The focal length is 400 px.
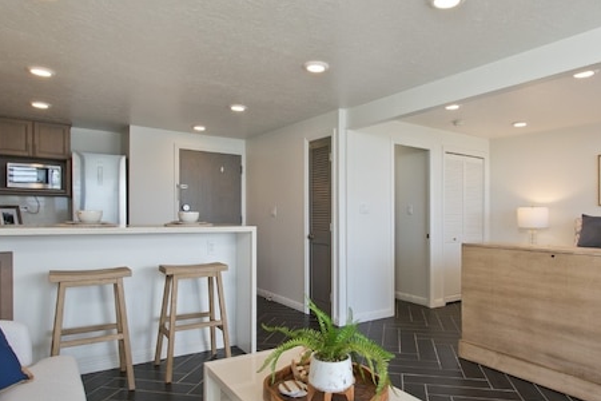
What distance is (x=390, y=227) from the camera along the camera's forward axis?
4496 millimetres

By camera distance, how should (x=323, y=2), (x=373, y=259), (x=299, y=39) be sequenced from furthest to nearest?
1. (x=373, y=259)
2. (x=299, y=39)
3. (x=323, y=2)

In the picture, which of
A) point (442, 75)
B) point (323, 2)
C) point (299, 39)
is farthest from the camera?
point (442, 75)

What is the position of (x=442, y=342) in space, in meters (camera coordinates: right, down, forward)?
(1.30, 1.29, 3.49)

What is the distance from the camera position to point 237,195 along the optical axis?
5976 millimetres

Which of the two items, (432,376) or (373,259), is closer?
(432,376)

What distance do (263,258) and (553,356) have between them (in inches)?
150

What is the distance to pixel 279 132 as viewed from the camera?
5229 mm

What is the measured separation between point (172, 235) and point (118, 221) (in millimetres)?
2059

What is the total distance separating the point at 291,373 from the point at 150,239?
203 centimetres

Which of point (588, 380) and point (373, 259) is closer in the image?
point (588, 380)

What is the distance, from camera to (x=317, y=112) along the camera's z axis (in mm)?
4373

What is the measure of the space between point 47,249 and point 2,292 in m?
0.35

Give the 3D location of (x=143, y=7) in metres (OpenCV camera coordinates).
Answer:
(-0.81, -1.00, 2.24)

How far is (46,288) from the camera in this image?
2903 mm

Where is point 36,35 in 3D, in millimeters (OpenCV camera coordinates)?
(-1578, -990, 2652)

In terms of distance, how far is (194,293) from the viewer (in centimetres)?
339

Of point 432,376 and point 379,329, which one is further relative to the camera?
point 379,329

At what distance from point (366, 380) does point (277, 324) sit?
285cm

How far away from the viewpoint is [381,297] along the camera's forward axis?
14.5 feet

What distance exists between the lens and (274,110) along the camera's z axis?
14.2ft

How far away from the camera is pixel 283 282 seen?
5137mm

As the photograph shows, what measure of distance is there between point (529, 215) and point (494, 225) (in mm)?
815
